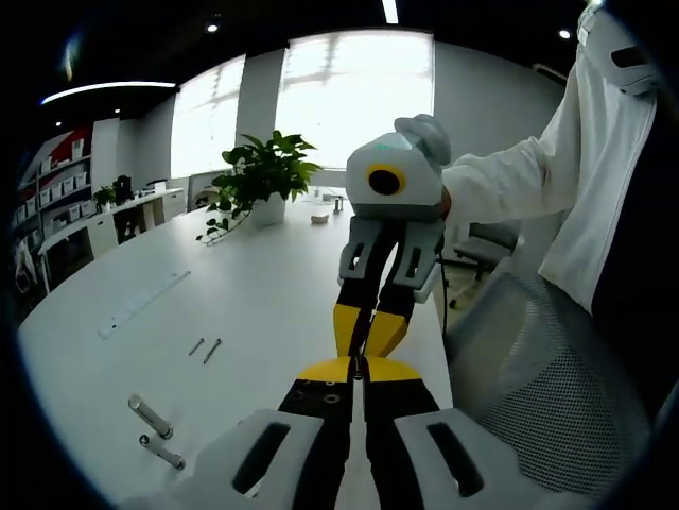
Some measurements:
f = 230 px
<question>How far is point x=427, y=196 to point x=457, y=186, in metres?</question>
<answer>0.103 meters.</answer>
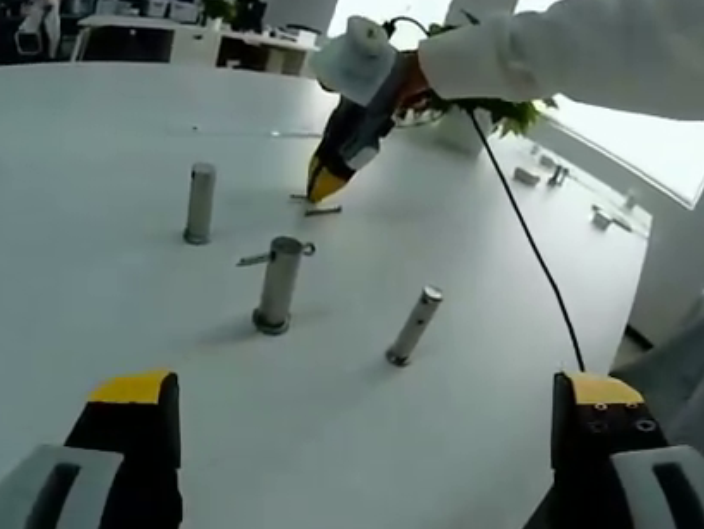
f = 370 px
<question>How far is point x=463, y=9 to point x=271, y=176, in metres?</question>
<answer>2.963 meters.</answer>
